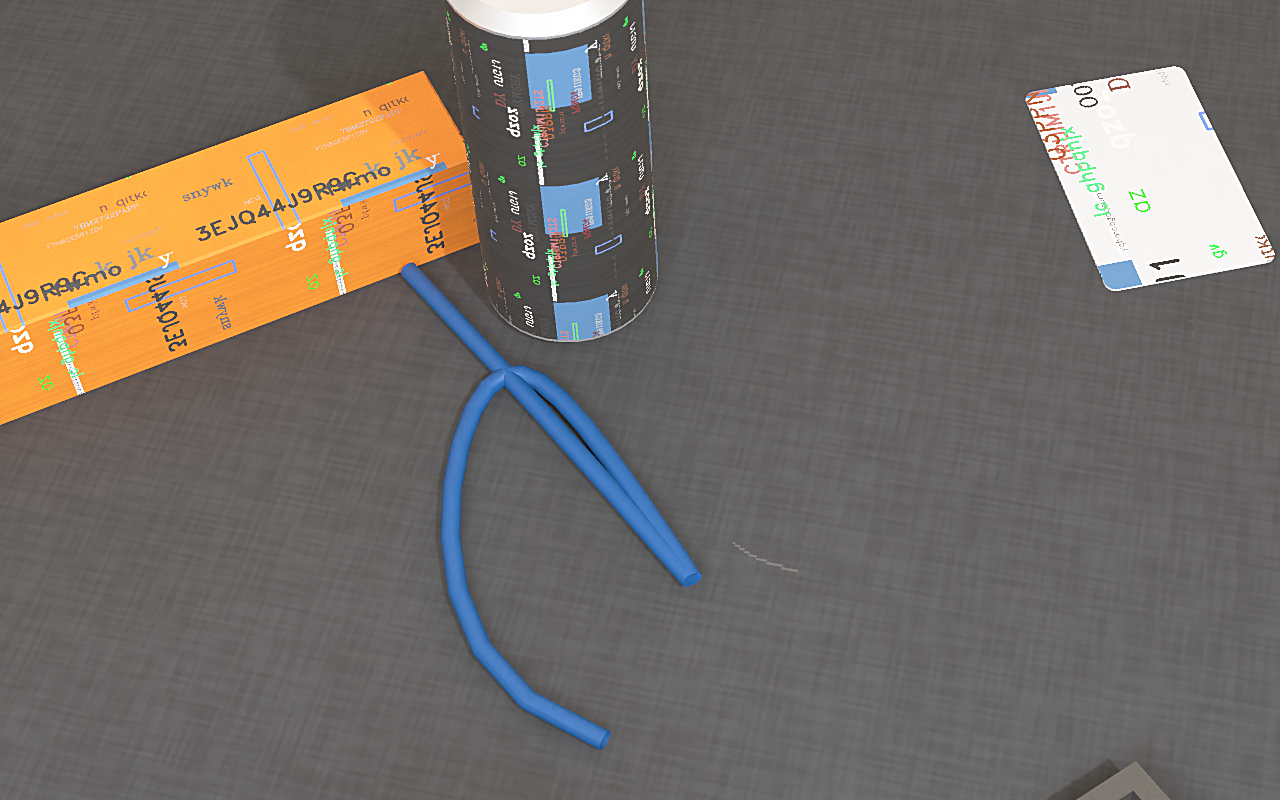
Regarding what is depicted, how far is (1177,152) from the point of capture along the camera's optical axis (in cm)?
70.9

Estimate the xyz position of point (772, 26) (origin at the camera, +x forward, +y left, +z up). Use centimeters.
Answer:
(75.2, -4.5, 12.6)

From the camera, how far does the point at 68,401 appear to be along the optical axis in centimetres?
66.8

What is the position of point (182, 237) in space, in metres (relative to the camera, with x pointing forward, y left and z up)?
(0.654, 0.134, 0.048)

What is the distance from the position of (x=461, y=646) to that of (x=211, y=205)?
0.16 m

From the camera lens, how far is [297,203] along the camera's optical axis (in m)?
0.66

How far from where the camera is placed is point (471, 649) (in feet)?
1.99

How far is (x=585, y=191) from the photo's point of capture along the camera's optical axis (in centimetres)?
61.7

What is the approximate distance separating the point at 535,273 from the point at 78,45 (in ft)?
0.71

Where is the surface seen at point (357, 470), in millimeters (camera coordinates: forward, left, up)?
(649, 82, -21)

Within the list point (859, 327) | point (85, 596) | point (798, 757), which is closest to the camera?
point (798, 757)

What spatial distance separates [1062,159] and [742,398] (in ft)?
0.46

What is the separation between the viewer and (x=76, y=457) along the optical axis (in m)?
0.66

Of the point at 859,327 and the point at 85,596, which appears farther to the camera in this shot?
the point at 859,327

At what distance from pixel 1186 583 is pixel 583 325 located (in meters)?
0.19

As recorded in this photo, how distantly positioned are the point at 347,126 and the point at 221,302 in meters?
0.07

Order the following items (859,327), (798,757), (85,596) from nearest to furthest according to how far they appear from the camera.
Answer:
(798,757)
(85,596)
(859,327)

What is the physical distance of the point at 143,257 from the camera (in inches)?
25.58

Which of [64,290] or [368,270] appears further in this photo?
[368,270]

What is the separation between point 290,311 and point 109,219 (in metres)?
0.06

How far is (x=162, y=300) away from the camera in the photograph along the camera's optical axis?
0.66 meters

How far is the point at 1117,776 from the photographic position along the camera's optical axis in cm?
56.6
